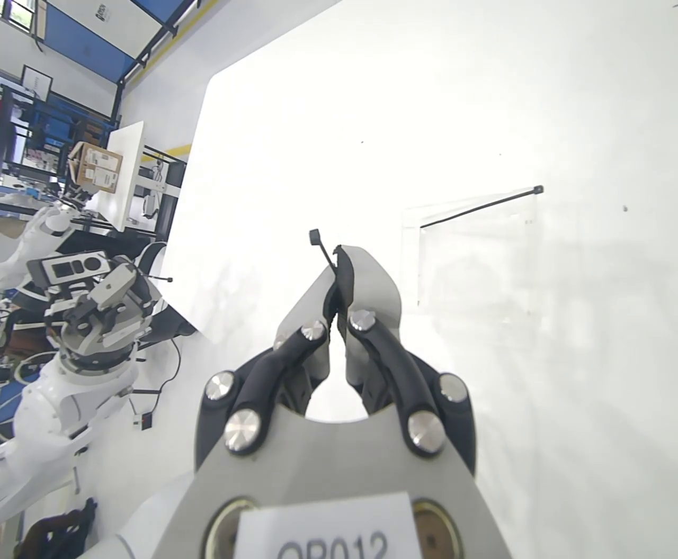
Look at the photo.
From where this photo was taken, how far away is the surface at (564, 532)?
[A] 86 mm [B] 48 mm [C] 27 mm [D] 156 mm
[D]
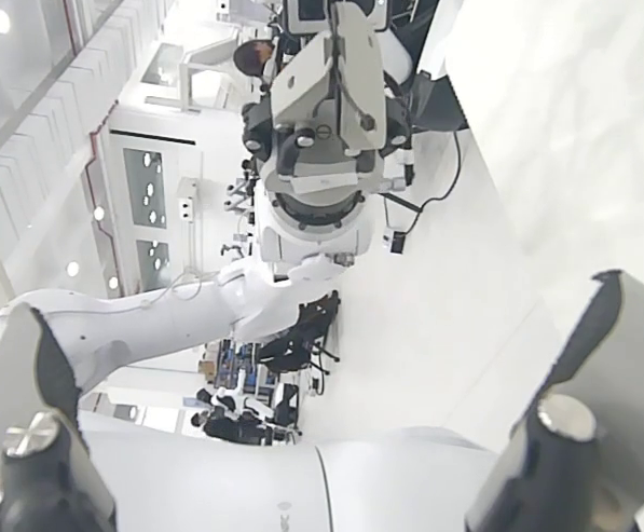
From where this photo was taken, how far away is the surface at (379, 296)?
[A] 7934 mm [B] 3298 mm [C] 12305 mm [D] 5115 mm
[B]
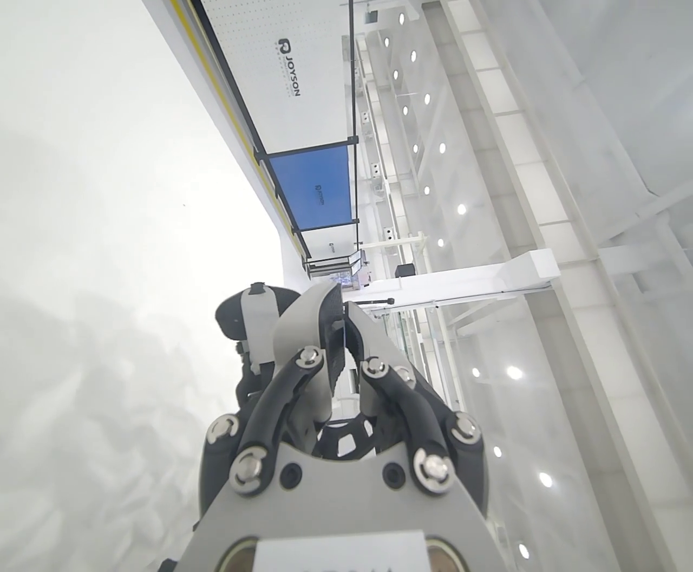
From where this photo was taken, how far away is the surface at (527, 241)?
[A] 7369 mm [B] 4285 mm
[B]
